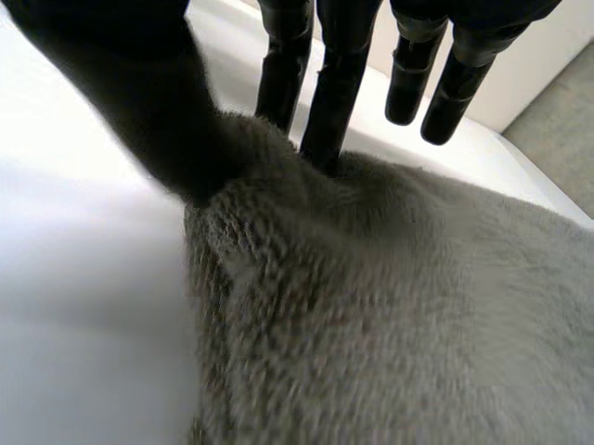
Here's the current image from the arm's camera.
The image puts the surface at <232, 59> at a depth of 19.3 in.
The image puts the surface at <159, 220> at a depth of 8.2 in.
The image puts the surface at <154, 256> at a depth of 7.5 in.
The image puts the surface at <46, 158> at a depth of 8.4 in.
